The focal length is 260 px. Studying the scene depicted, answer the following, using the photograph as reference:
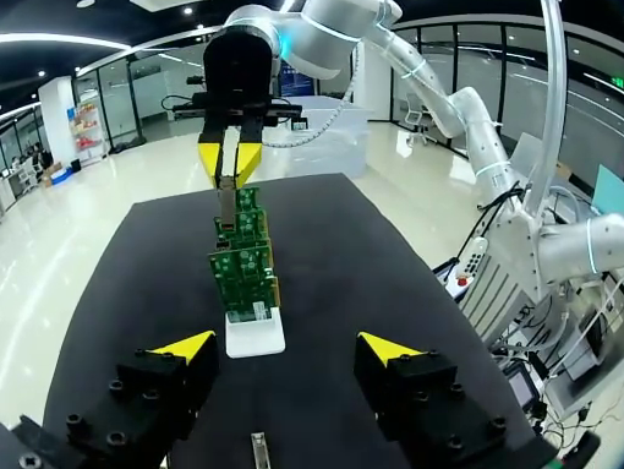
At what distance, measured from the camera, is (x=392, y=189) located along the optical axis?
8.789ft

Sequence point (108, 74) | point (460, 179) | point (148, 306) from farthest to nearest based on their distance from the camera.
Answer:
point (108, 74)
point (460, 179)
point (148, 306)

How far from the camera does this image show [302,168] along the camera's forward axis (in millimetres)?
2487

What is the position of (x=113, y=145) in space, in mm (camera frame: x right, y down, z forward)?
(-4394, -2056, 4237)

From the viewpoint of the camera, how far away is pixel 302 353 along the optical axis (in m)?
0.315

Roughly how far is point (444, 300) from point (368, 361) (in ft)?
1.181

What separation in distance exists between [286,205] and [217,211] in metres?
0.182

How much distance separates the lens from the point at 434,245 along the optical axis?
6.093 ft

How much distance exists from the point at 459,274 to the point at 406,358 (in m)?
0.701

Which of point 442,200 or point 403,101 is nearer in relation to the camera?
point 442,200

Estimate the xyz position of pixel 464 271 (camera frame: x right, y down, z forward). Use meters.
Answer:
(0.436, 0.101, 0.637)

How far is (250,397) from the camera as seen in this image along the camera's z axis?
258 millimetres

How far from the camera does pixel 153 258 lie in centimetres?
46.9

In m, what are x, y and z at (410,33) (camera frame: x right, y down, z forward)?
(2.153, -4.195, 3.886)

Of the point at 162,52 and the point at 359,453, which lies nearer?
the point at 359,453

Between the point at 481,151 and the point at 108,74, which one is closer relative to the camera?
the point at 481,151

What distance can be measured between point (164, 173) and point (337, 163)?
237.9 cm

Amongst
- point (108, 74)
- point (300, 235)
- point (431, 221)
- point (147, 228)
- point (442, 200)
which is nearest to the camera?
point (300, 235)

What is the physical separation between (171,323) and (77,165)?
6107mm

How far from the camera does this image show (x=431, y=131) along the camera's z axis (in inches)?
188.40

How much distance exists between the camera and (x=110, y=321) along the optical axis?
0.323 m

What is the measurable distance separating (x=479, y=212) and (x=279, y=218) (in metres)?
2.564

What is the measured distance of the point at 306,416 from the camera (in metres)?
0.241
